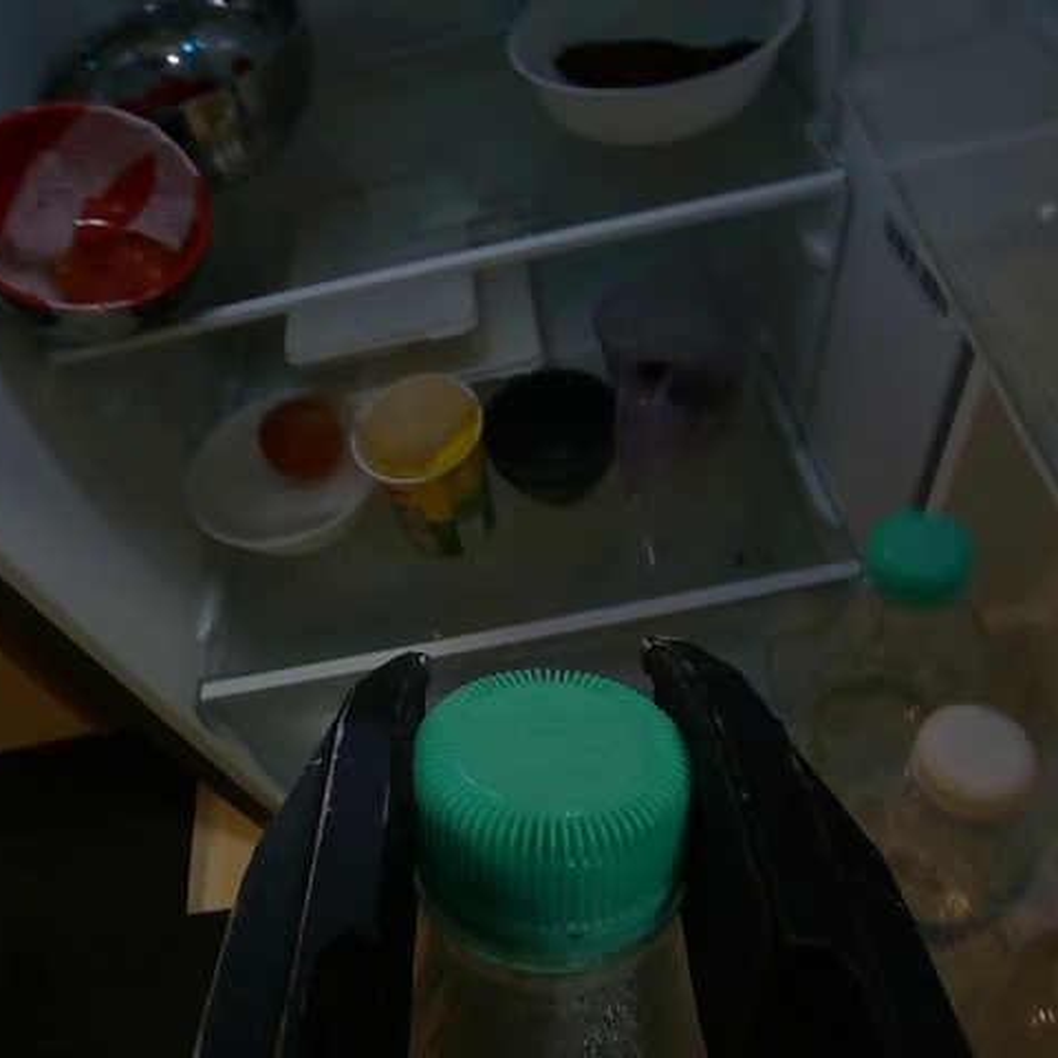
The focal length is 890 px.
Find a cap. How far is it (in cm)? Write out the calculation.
Pixel: (973, 759)
Endpoints: (911, 762), (1034, 762)
Size in pixels = 1034 - 911 = 123 px
Real size ~ 3.3 cm
Depth = focal length * real size / size in pixels = 890 * 3.3 / 123 = 23.9 cm
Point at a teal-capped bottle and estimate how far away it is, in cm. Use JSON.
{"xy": [552, 772], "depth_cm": 8.2}
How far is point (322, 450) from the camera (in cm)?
65.1
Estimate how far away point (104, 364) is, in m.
0.55
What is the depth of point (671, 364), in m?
0.55
